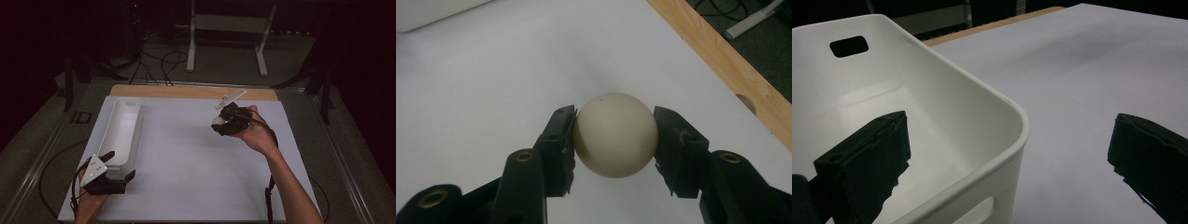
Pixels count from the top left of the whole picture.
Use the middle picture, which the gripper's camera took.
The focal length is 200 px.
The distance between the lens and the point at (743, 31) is 120.3 centimeters.
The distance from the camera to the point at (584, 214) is 23.6 centimeters.
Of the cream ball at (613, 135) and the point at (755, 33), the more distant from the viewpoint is the point at (755, 33).
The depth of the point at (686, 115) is 30.0 centimeters.
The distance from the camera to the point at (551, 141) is 7.4 centimeters.
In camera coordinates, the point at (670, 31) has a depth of 35.2 centimeters.
